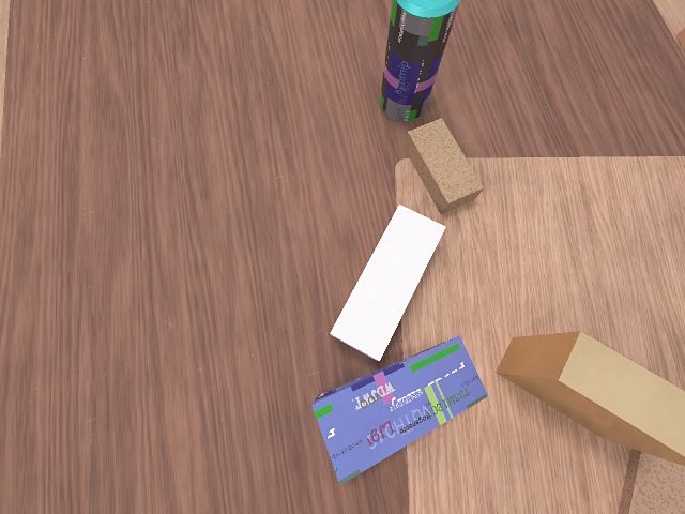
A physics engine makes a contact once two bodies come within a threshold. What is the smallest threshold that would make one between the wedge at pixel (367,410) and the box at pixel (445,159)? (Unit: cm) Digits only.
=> 12
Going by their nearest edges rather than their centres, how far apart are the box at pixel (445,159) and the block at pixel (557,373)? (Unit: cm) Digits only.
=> 14
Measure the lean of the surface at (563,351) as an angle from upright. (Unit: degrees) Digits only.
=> 0
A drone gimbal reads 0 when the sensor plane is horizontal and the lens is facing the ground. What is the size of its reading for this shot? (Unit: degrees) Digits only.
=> 15
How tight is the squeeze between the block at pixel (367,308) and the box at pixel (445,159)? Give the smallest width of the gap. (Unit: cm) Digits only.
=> 3
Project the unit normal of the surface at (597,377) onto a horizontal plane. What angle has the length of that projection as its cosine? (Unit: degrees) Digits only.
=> 90
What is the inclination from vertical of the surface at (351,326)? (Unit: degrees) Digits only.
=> 90
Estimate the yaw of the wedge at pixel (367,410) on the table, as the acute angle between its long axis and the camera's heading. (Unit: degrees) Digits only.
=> 71
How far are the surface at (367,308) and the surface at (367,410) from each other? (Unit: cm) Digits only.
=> 8
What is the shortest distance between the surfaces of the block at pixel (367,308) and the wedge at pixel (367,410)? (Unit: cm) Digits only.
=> 1
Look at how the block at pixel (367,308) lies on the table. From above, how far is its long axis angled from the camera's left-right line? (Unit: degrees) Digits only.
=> 62
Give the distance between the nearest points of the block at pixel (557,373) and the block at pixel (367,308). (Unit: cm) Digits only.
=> 10
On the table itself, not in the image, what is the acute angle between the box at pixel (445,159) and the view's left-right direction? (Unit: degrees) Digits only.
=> 66
